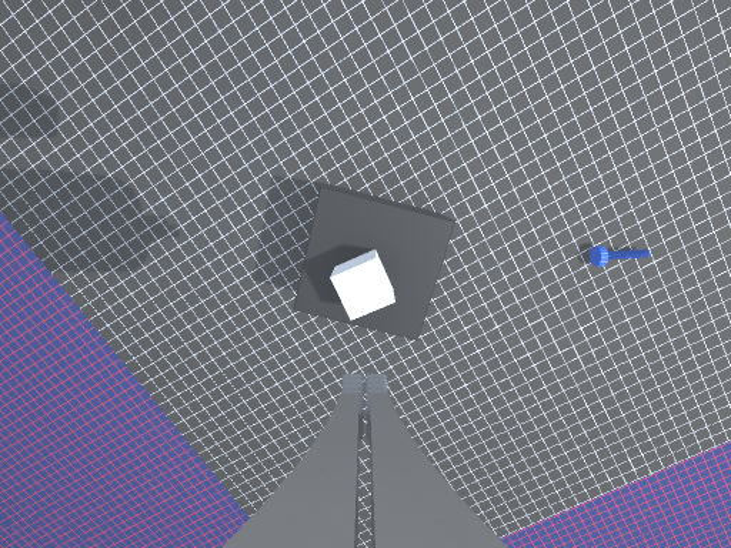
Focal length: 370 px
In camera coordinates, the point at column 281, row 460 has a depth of 31.7cm.
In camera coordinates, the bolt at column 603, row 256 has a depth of 25.4cm.
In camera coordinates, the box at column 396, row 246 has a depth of 21.5cm.
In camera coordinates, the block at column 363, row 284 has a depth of 19.4cm.
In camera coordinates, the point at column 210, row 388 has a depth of 30.1cm.
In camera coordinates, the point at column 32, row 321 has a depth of 96.7cm.
